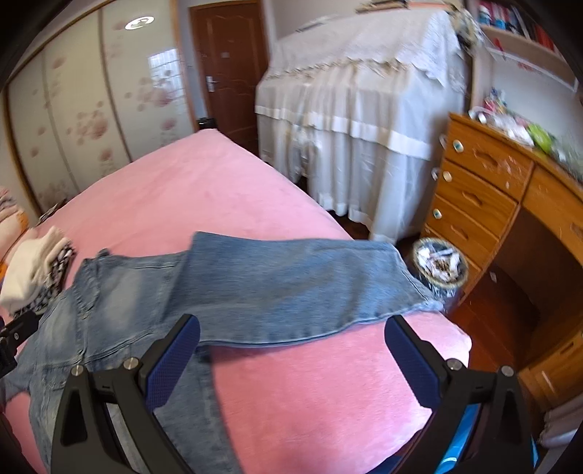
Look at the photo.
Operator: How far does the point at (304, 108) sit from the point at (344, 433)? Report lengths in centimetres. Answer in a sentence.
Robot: A straight line from the point at (344, 433) to the point at (304, 108) would be 129.1 cm long.
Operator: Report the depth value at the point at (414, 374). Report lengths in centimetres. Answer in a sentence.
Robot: In camera coordinates, the point at (414, 374) has a depth of 7.3 cm.
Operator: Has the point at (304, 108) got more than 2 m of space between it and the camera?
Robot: no
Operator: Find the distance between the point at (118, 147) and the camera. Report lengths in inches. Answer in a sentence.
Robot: Seen from the camera, the point at (118, 147) lies at a depth of 57.5 in.
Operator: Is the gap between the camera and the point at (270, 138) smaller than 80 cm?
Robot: no
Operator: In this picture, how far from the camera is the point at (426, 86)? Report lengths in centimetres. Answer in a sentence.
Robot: Along the camera's viewing axis, the point at (426, 86) is 53.8 cm out.
